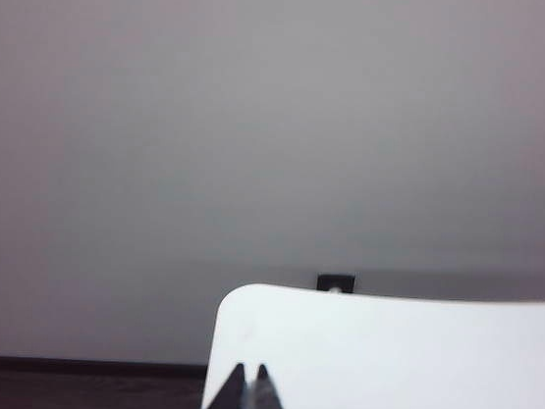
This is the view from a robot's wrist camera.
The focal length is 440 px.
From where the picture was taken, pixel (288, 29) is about 0.729 m away.
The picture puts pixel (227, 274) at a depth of 1.019 m.
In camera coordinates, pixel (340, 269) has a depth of 1.000 m.
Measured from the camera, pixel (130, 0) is 0.718 m away.
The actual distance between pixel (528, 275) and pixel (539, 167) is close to 0.277 m.
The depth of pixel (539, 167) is 0.848 m.
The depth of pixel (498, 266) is 0.975 m.
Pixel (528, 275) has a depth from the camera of 0.987 m.
